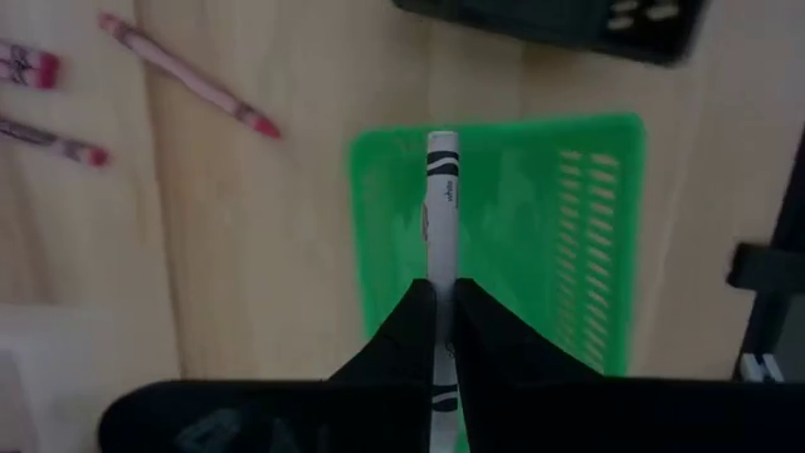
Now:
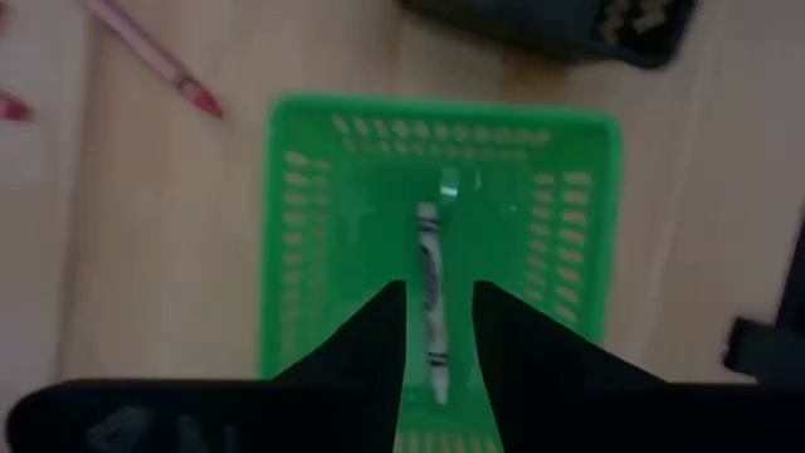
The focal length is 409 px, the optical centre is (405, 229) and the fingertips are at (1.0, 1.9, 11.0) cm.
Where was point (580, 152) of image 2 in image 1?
[608, 141]
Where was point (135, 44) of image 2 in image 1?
[196, 87]
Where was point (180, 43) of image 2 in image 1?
[225, 67]
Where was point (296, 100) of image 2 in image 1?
[369, 134]
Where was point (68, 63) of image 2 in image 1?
[132, 107]
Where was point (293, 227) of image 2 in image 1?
[377, 233]
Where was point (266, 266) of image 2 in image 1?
[360, 269]
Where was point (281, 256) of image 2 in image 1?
[371, 260]
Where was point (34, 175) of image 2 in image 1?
[124, 210]
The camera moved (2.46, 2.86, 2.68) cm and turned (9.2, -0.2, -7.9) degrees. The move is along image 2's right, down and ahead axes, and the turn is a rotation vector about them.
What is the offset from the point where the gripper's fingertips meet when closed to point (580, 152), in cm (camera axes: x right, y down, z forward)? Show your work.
In image 1: (608, 141)
Lens distortion: small
Without the rotation = (608, 141) rotated by (-9.2, 0.2, 7.9) degrees = (612, 236)
Shift in y = 236 - 152 = 84 px
Pixels from centre = 236 - 229 = 7 px
Depth = (focal length × move down - pixels from centre × move ahead) / shift = (409 × 2.86 - 7 × 2.68) / 84 = (1169.74 - 18.76) / 84 = 1150.98 / 84 = 13.7 cm
Right of the camera = (x - centre x) × depth / focal length = (580 - 405) × 13.7 / 409 = 5.9 cm
Down from the camera = (y - centre y) × depth / focal length = (152 - 229) × 13.7 / 409 = -2.6 cm
Offset = (right, down, depth) - fingertips = (5.9, -2.6, 13.7) - (1.0, 1.9, 11.0) = (4.9, -4.5, 2.7) cm
Is that point where the fingertips would close? no
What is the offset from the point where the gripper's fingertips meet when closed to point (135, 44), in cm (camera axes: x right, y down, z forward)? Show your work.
In image 1: (196, 87)
Lens distortion: small
Without the rotation = (196, 87) rotated by (-9.2, 0.2, 7.9) degrees = (223, 132)
Shift in x = 223 - 135 = 88 px
Pixels from centre = 223 - 405 = -182 px
Depth = (focal length × move right - pixels from centre × move ahead) / shift = (409 × 2.46 - (-182) × 2.68) / 88 = (1006.14 - (-487.76)) / 88 = 1493.9 / 88 = 17.0 cm
Right of the camera ≈ -11.4 cm
Down from the camera ≈ -7.8 cm
Offset = (right, down, depth) - fingertips = (-11.4, -7.8, 17.0) - (1.0, 1.9, 11.0) = (-12.4, -9.7, 6.0) cm
Is that point where the fingertips would close? no
